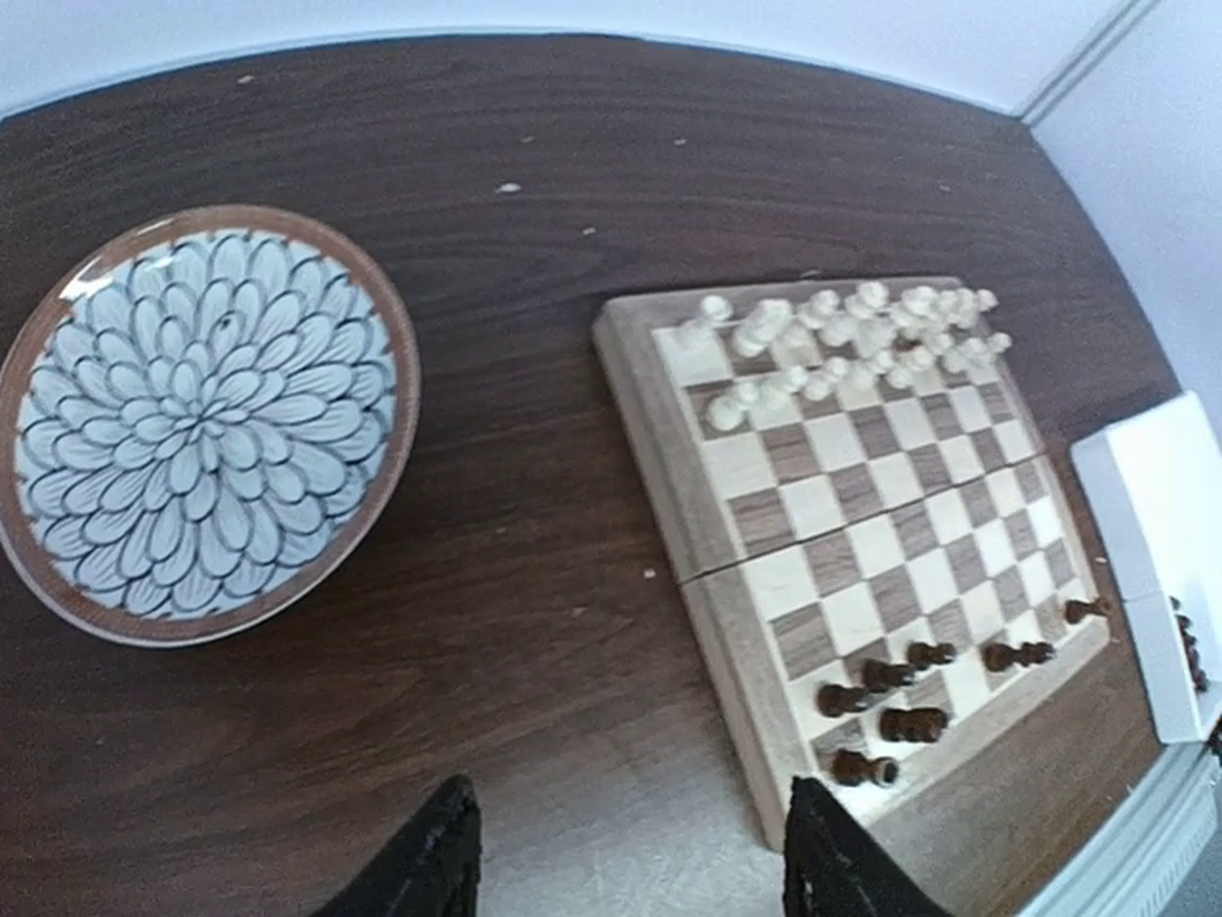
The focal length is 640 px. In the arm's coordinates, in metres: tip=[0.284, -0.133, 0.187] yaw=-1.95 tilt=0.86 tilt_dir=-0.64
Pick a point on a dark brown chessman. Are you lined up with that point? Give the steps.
Dark brown chessman: at (854, 768)
Going straight down, the gripper lands at: (511, 760)
Gap right in the picture ≈ 0.148 m
Gap up in the picture ≈ -0.007 m
Picture right, in the arm's axes = (cos(yaw), sin(yaw)) = (cos(-1.95), sin(-1.95)) = (-0.370, -0.929)
Picture up, in the arm's axes = (-sin(yaw), cos(yaw)) = (0.929, -0.370)
Move = gap right · picture right + gap up · picture up = 0.148 · (-0.370, -0.929) + (-0.007) · (0.929, -0.370) = (-0.061, -0.135) m
New position = tip + move = (0.284, -0.133) + (-0.061, -0.135) = (0.223, -0.268) m
Length of the move = √((-0.061)² + (-0.135)²) = 0.148 m
Lined up (within 0.02 m)? 0.148 ≥ 0.02, so no
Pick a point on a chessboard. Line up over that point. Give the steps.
Chessboard: at (854, 526)
Going straight down, the gripper lands at: (511, 760)
Gap right in the picture ≈ 0.162 m
Gap up in the picture ≈ 0.113 m
Picture right, in the arm's axes = (cos(yaw), sin(yaw)) = (cos(-1.95), sin(-1.95)) = (-0.370, -0.929)
Picture up, in the arm's axes = (-sin(yaw), cos(yaw)) = (0.929, -0.370)
Move = gap right · picture right + gap up · picture up = 0.162 · (-0.370, -0.929) + 0.113 · (0.929, -0.370) = (0.045, -0.192) m
New position = tip + move = (0.284, -0.133) + (0.045, -0.192) = (0.329, -0.325) m
Length of the move = √(0.045² + (-0.192)²) = 0.197 m
Lined up to begin with (within 0.02 m)? 0.197 ≥ 0.02, so no
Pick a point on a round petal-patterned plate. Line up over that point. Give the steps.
Round petal-patterned plate: at (210, 390)
Going straight down, the gripper lands at: (511, 760)
Gap right in the picture ≈ -0.156 m
Gap up in the picture ≈ 0.146 m
Picture right, in the arm's axes = (cos(yaw), sin(yaw)) = (cos(-1.95), sin(-1.95)) = (-0.370, -0.929)
Picture up, in the arm's axes = (-sin(yaw), cos(yaw)) = (0.929, -0.370)
Move = gap right · picture right + gap up · picture up = -0.156 · (-0.370, -0.929) + 0.146 · (0.929, -0.370) = (0.193, 0.091) m
New position = tip + move = (0.284, -0.133) + (0.193, 0.091) = (0.477, -0.042) m
Length of the move = √(0.193² + 0.091²) = 0.213 m
Lined up to begin with (within 0.02 m)? 0.213 ≥ 0.02, so no
